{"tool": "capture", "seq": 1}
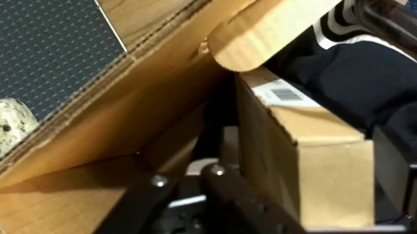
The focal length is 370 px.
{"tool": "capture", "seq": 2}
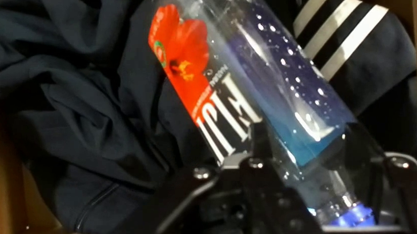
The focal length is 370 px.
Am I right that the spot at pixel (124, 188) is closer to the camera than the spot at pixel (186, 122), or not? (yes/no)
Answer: no
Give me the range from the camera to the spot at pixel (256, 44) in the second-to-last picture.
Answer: approx. 7.5 inches
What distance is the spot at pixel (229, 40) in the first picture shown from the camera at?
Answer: approx. 7.5 inches
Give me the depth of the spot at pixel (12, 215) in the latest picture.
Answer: approx. 16.3 inches
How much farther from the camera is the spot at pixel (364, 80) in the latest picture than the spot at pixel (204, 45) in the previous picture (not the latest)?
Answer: 1.8 inches
